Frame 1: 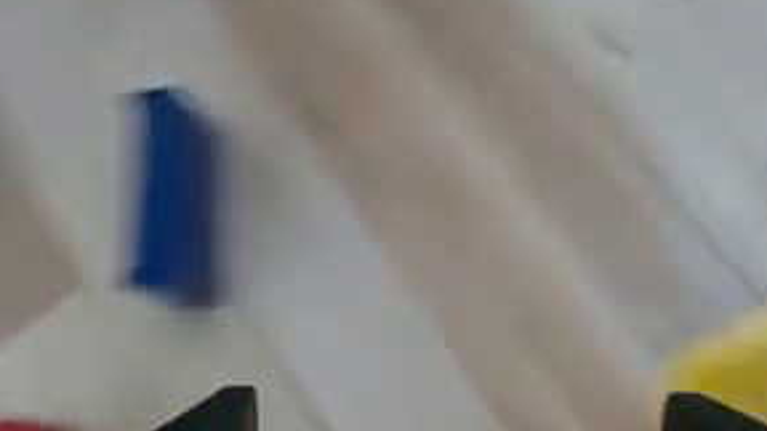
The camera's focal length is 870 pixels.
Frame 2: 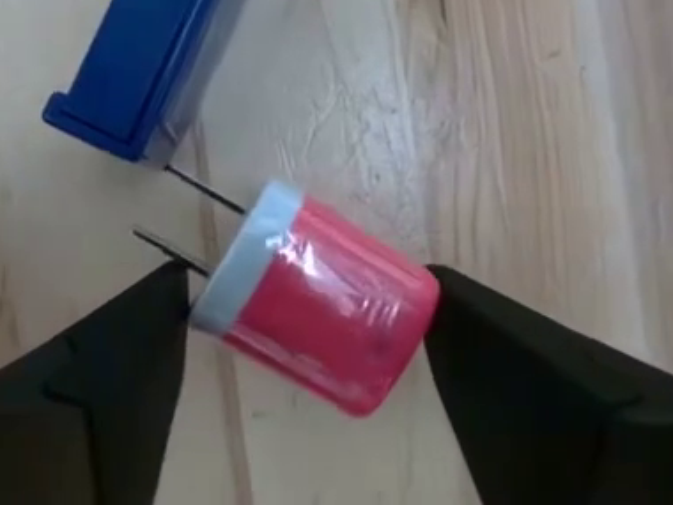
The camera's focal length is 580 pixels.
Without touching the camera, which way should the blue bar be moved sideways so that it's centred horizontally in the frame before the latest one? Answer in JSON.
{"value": "right"}

